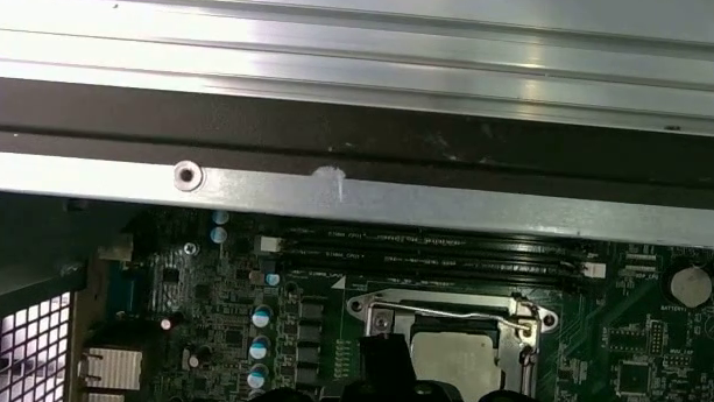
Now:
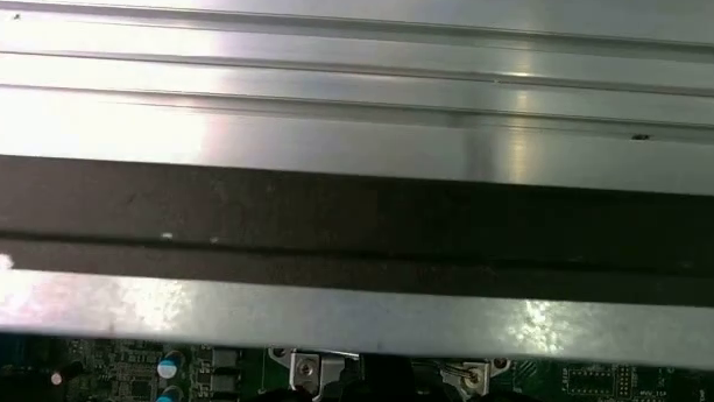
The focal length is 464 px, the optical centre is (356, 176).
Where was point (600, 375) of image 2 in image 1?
[635, 335]
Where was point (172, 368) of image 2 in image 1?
[265, 318]
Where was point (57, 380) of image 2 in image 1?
[166, 325]
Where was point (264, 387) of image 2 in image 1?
[342, 338]
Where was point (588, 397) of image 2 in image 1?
[624, 354]
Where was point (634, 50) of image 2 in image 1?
[670, 50]
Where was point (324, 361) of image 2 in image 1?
[397, 316]
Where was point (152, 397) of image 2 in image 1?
[243, 345]
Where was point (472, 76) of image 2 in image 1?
[524, 70]
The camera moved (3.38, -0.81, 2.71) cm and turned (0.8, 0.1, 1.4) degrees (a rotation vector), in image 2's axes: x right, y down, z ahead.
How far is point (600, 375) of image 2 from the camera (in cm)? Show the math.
Match in image 1: (635, 335)
Lens distortion: small
With the camera's turn undone = (635, 335) rotated by (-0.8, -0.1, -1.4) degrees = (639, 335)
Shift in y = 335 - 375 = -40 px
Pixels from centre = 335 - 176 = 159 px
Depth = (focal length * move down - pixels from centre * move ahead) / shift = (464 * (-0.81) - 159 * 2.71) / (-40) = (-375.84 - 430.89) / (-40) = -806.73 / (-40) = 20.2 cm
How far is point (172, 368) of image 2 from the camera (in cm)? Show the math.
Match in image 1: (265, 318)
Lens distortion: small
With the camera's turn undone = (265, 318) rotated by (-0.8, -0.1, -1.4) degrees = (267, 327)
Shift in x = 267 - 172 = 95 px
Pixels from centre = 267 - 356 = -89 px
Depth = (focal length * move right - pixels from centre * move ahead) / shift = (464 * 3.38 - (-89) * 2.71) / 95 = (1568.32 - (-241.19)) / 95 = 1809.51 / 95 = 19.0 cm
